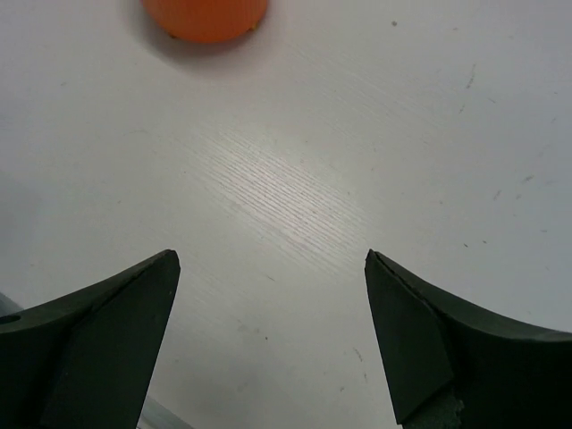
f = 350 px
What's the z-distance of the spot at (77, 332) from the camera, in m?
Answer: Approximately 0.077m.
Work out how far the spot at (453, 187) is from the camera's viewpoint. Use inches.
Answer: I'd estimate 15.0in.
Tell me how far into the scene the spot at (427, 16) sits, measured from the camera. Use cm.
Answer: Looks like 41.2cm.
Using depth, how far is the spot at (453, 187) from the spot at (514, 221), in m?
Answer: Best guess: 0.076m.
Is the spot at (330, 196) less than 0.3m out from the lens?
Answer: No.
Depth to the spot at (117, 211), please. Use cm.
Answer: 35.4cm from the camera.
